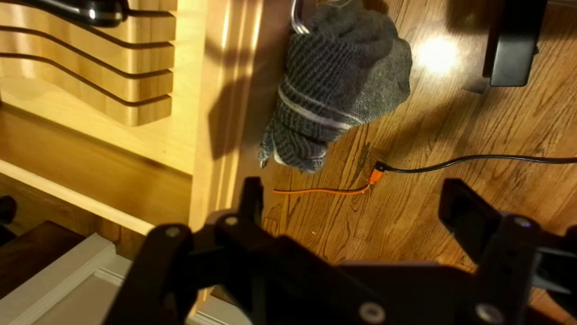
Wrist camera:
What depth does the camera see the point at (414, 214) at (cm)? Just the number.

111.9

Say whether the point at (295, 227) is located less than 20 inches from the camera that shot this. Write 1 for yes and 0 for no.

0

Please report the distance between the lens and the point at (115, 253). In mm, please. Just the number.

1730

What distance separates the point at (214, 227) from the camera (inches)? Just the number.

4.4

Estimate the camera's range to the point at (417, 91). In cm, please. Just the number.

96.6

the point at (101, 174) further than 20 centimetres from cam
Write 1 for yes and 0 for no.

1

